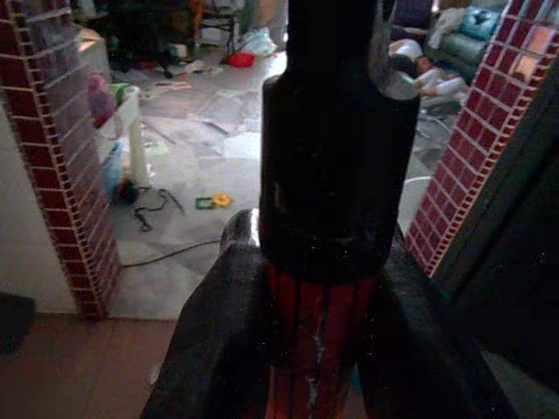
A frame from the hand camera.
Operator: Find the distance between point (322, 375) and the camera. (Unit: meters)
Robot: 0.074m.
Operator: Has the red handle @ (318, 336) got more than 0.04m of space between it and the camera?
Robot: Yes.
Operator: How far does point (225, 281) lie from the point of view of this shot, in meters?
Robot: 0.065m.
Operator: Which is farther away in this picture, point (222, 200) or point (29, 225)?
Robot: Point (222, 200).
